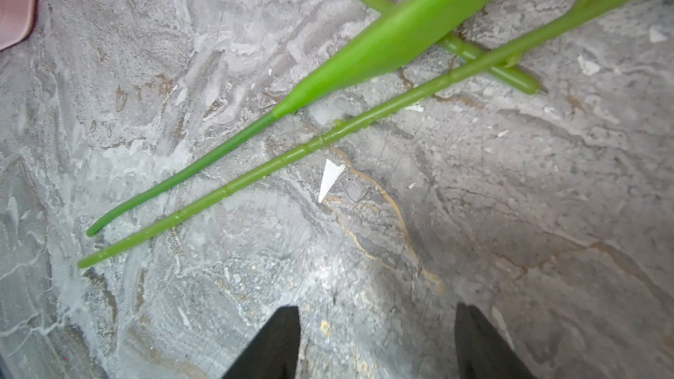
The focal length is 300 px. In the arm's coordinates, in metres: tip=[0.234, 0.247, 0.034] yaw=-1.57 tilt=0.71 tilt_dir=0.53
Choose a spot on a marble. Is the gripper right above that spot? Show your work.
Marble: at (615, 207)
Where the gripper would land: (408, 295)
Offset right in the picture ~ 0.069 m
Offset up in the picture ~ 0.034 m
Picture right, in the arm's axes = (cos(yaw), sin(yaw)) = (cos(-1.57), sin(-1.57)) = (0.001, -1.000)
Picture up, in the arm's axes = (-sin(yaw), cos(yaw)) = (1.000, 0.001)
Move = offset right * picture right + offset up * picture up = 0.069 * (0.001, -1.000) + 0.034 * (1.000, 0.001) = (0.034, -0.069) m
Goal = tip + move = (0.234, 0.247) + (0.034, -0.069) = (0.268, 0.178) m
Length of the move = sqrt(0.034**2 + (-0.069)**2) = 0.077 m
Lined up (within 0.02 m)? 0.077 >= 0.02, so no
